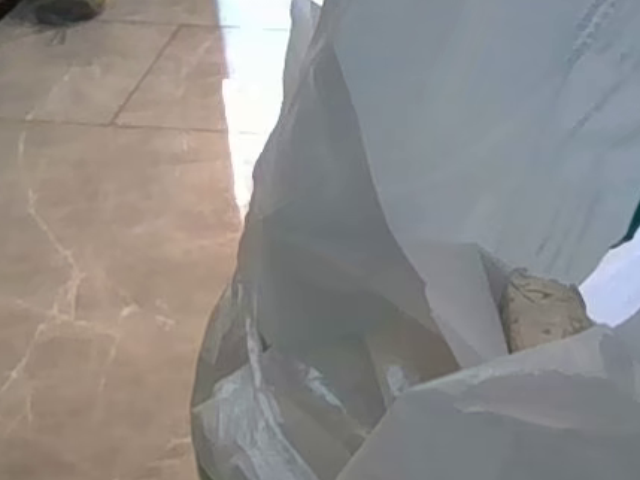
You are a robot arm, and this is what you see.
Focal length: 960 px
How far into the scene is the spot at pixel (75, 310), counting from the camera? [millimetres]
1291 millimetres.
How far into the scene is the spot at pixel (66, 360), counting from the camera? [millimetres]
1213 millimetres.
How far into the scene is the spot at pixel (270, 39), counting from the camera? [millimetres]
1967 millimetres.
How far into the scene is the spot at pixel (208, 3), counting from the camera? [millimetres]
2108 millimetres.
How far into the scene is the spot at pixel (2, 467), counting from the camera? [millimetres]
1071 millimetres.
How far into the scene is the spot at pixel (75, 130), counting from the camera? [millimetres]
1689 millimetres.
